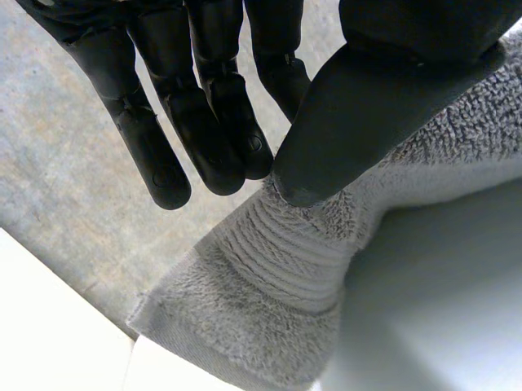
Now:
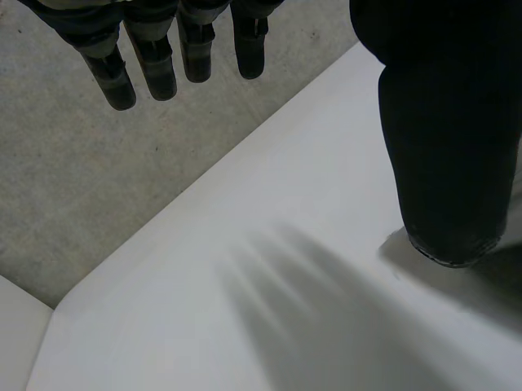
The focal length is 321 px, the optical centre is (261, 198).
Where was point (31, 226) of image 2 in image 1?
[119, 262]
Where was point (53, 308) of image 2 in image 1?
[133, 339]
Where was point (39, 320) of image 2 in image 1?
[123, 351]
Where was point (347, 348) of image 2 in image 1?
out of view
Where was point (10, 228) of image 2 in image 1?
[102, 263]
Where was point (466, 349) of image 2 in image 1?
out of view
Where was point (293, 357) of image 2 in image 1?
out of view
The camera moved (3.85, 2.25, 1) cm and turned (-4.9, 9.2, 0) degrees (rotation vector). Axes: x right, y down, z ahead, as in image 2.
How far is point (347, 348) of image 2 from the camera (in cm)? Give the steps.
In image 1: out of view, so can't triangulate
Depth ≈ 18.6 cm
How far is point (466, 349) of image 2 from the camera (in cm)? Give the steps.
In image 1: out of view, so can't triangulate
Depth ≈ 14.9 cm
